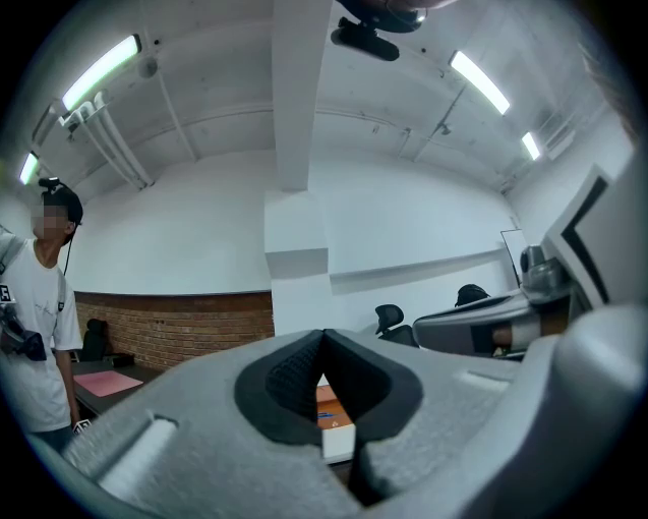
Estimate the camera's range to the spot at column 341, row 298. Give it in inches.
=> The spot at column 341, row 298 is at a depth of 49.4 in.
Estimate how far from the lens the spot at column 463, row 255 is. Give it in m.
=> The spot at column 463, row 255 is at a depth of 1.488 m.
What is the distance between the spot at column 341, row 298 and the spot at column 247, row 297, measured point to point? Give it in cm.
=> The distance separating the spot at column 341, row 298 and the spot at column 247, row 297 is roughly 76.7 cm.
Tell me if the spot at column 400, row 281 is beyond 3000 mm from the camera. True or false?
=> False
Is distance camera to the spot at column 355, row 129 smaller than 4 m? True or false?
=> True
